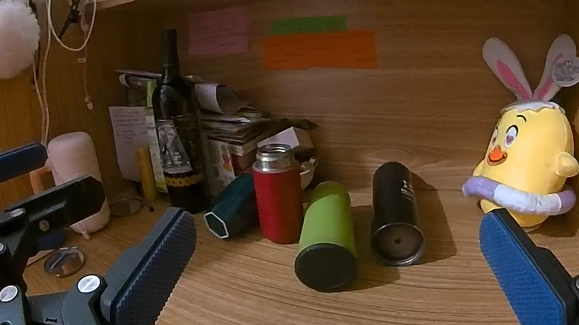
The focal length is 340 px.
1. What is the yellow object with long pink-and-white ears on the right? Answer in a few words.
A plush chick toy
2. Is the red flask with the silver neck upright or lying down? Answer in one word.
Upright
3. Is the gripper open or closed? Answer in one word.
Open
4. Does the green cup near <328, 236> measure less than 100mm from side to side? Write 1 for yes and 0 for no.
1
